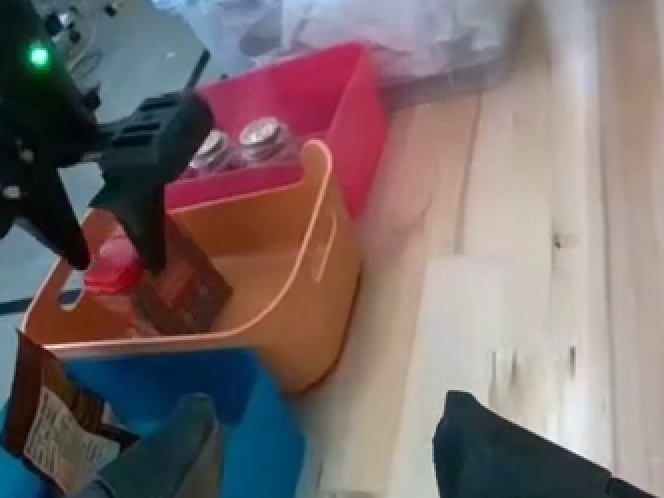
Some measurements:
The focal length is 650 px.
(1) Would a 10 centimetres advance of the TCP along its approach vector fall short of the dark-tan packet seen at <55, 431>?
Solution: Yes
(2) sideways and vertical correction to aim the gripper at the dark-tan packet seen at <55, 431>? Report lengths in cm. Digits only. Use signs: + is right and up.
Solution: -11.5, -10.7
